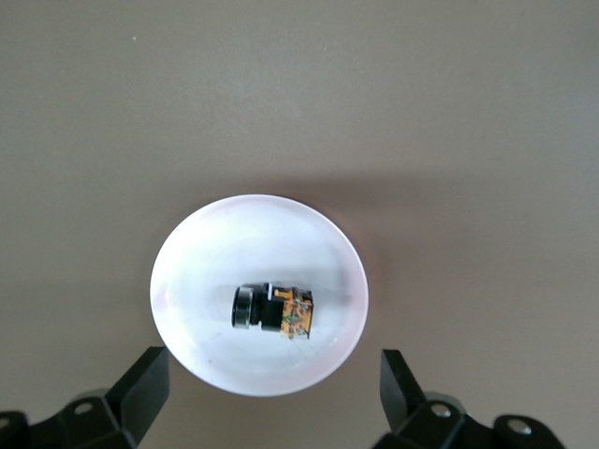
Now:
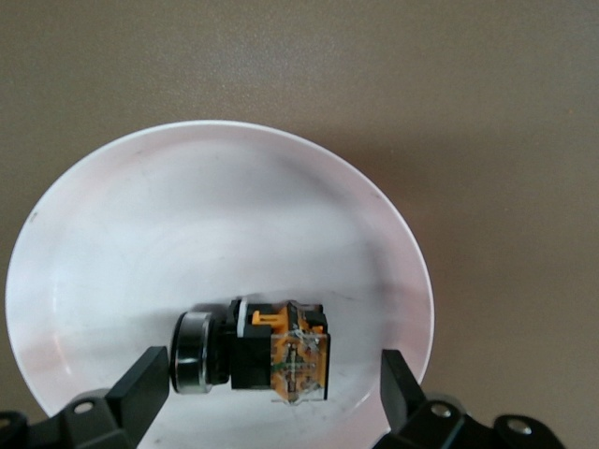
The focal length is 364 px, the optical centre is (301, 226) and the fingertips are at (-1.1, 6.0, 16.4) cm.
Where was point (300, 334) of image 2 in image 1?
[298, 301]
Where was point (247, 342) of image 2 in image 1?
[272, 304]
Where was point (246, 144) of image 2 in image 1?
[279, 205]
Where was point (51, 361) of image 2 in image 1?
[163, 306]
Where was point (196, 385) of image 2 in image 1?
[243, 324]
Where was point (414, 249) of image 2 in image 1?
[359, 266]
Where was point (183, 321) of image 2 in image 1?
[239, 291]
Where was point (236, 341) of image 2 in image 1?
[266, 303]
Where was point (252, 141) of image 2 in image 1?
[281, 204]
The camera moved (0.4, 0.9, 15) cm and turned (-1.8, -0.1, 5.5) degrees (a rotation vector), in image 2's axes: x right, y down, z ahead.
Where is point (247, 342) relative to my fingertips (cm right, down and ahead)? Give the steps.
Match in image 1: (272, 304)
Lens distortion: small
Corrected for the turn = (272, 304) rotated by (1.8, 0.1, -5.5) degrees = (280, 294)
Disparity in y = 294 − 342 = -48 px
Pixels from centre = 294 − 226 = 68 px
Depth = (focal length × move down − pixels from centre × move ahead) / disparity = (364 × 0.9 − 68 × 15) / (-48) = (327.6 − 1020) / (-48) = -692.4 / (-48) = 14.4 cm
Right of the camera = (x − centre x) × depth / focal length = (247 − 301) × 14.4 / 364 = -2.1 cm
Down from the camera = (y − centre y) × depth / focal length = (342 − 226) × 14.4 / 364 = 4.6 cm
Offset = (right, down, depth) − fingertips = (-2.1, 4.6, 14.4) − (-1.1, 6.0, 16.4) = (-1.0, -1.4, -2.0) cm
Would the fingertips close on that exact spot? maybe
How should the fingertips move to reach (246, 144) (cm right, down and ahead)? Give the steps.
Match in image 1: (279, 205)
Lens distortion: small
Corrected for the turn = (279, 205) rotated by (1.8, 0.1, -5.5) degrees = (277, 196)
Disparity in y = 196 − 144 = 52 px
Pixels from centre = 196 − 226 = -30 px
Depth = (focal length × move down − pixels from centre × move ahead) / disparity = (364 × 0.9 − (-30) × 15) / 52 = (327.6 − (-450)) / 52 = 777.6 / 52 = 15.0 cm
Right of the camera = (x − centre x) × depth / focal length = (246 − 301) × 15.0 / 364 = -2.3 cm
Down from the camera = (y − centre y) × depth / focal length = (144 − 226) × 15.0 / 364 = -3.4 cm
Offset = (right, down, depth) − fingertips = (-2.3, -3.4, 15.0) − (-1.1, 6.0, 16.4) = (-1.2, -9.4, -1.4) cm
Would the fingertips close on that exact spot? no
